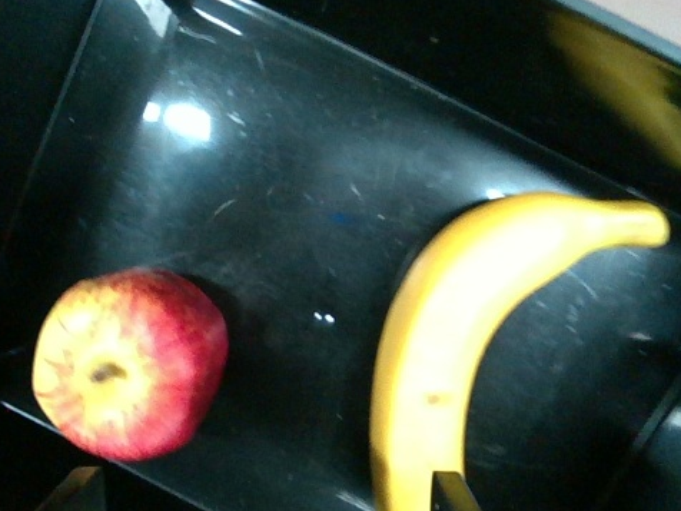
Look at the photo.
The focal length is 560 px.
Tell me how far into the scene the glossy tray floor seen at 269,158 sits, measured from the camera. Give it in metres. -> I'd estimate 0.242 m.
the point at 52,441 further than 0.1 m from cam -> yes
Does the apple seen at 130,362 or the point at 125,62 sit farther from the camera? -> It would be the point at 125,62.
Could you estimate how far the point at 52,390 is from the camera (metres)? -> About 0.186 m.
